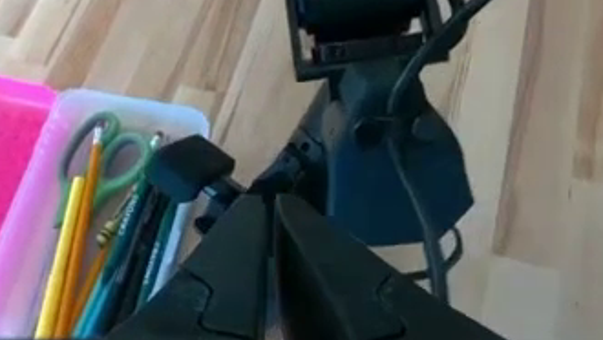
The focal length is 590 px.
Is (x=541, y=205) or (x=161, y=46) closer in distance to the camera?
(x=541, y=205)

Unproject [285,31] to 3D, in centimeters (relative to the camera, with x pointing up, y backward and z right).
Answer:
(12.2, -51.9, -1.5)

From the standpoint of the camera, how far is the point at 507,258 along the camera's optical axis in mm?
431

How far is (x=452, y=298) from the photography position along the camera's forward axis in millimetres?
422

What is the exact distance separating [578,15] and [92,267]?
1.434ft

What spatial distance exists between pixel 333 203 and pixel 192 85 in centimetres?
26.5

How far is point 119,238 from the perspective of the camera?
1.449ft

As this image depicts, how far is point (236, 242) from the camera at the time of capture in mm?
84

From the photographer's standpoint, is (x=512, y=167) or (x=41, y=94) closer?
(x=512, y=167)

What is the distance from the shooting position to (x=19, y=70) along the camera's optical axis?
52.5cm

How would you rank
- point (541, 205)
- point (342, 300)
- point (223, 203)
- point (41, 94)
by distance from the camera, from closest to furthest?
point (342, 300) → point (223, 203) → point (541, 205) → point (41, 94)

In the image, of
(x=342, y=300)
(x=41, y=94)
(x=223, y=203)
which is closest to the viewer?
(x=342, y=300)

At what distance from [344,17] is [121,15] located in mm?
309

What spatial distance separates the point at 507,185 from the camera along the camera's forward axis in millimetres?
451

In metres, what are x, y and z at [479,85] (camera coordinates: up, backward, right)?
(0.068, -0.486, 0.138)

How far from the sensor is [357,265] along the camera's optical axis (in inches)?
3.10

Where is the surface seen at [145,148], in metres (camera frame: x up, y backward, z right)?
(0.017, -0.475, -0.129)

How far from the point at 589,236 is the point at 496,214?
0.060 metres

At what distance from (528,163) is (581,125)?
0.051 m

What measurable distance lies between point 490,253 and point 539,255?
0.032 metres

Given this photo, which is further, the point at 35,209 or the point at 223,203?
the point at 35,209

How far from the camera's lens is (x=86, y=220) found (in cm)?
45.0

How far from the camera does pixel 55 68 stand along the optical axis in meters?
0.522
